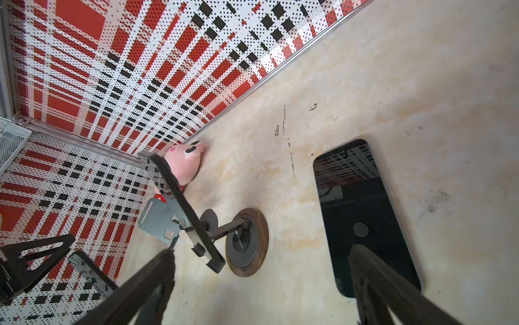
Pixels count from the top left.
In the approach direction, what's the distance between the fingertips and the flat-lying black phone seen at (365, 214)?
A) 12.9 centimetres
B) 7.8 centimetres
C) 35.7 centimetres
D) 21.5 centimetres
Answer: B
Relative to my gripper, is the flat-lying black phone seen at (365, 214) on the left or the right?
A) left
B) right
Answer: B
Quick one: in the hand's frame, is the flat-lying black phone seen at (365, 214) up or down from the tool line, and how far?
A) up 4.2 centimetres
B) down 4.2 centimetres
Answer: B
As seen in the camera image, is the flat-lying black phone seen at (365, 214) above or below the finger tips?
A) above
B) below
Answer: A
